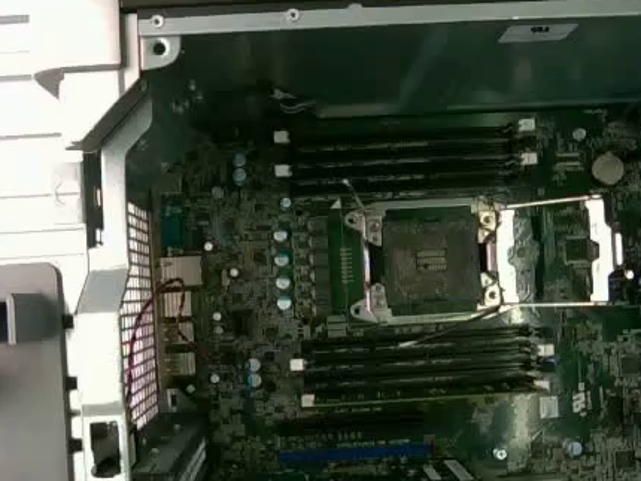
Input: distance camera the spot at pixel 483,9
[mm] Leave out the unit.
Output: 224
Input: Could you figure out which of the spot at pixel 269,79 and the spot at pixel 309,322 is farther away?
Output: spot at pixel 309,322
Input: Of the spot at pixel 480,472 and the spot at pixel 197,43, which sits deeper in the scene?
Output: spot at pixel 480,472
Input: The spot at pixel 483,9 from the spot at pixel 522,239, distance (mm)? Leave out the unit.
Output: 181
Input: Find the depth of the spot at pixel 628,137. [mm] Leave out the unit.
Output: 380
